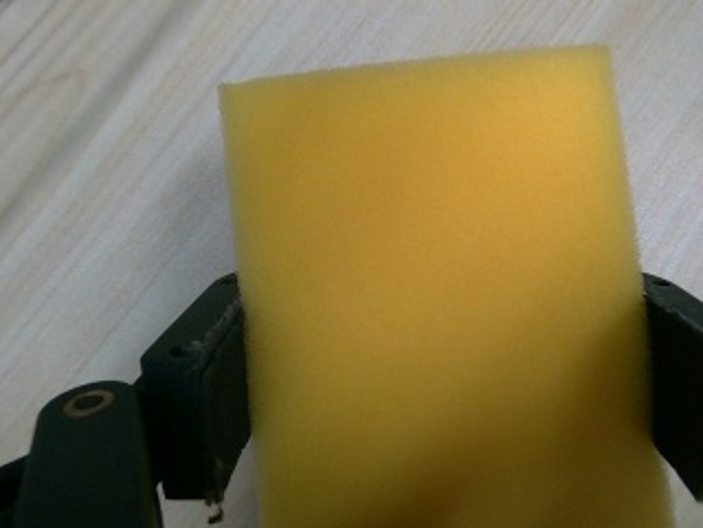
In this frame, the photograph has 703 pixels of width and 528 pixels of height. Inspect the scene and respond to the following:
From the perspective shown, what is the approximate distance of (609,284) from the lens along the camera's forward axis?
75 mm

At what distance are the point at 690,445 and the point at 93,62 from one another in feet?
0.499

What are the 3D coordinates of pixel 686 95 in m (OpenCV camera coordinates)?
(0.090, -0.045, 0.119)

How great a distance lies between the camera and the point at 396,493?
0.076 metres

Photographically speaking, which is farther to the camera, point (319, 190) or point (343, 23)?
point (343, 23)

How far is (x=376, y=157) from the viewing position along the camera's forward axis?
0.076 meters

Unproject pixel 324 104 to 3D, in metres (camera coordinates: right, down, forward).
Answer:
(-0.004, -0.026, 0.078)

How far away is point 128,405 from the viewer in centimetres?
6.6

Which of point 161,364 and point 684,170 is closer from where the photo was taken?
point 161,364

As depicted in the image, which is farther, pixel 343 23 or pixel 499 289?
pixel 343 23

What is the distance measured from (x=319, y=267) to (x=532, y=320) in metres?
0.035

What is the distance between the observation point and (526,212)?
0.074m

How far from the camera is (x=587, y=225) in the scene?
7.5 cm

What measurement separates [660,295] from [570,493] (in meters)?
0.037

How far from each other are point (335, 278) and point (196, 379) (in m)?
0.025

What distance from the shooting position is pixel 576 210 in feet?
0.244

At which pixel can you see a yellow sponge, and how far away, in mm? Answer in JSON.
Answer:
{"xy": [429, 298], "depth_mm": 75}

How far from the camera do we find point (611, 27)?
0.122 metres
